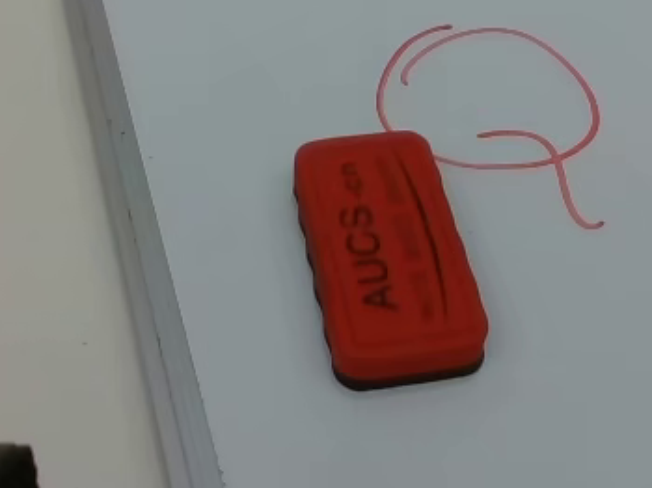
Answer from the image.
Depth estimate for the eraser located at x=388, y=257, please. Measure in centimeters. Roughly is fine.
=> 43 centimeters
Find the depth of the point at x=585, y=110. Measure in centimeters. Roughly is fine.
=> 51 centimeters
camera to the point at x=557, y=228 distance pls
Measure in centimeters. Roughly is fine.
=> 47 centimeters
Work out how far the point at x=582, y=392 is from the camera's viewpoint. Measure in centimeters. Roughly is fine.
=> 42 centimeters
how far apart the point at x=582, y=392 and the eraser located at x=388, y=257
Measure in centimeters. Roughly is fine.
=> 9 centimeters
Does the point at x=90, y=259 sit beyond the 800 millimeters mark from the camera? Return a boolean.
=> false
